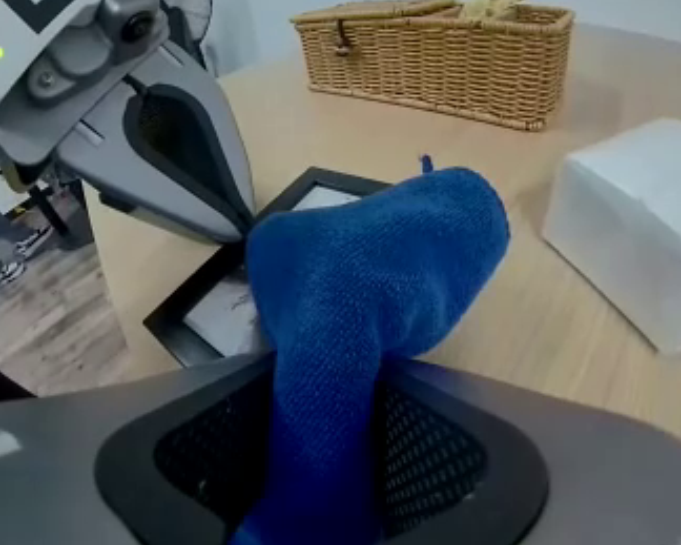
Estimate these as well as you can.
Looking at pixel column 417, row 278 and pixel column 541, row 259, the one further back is pixel column 541, row 259.
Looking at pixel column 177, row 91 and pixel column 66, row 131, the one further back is pixel column 177, row 91.
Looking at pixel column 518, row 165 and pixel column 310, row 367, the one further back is pixel column 518, row 165.
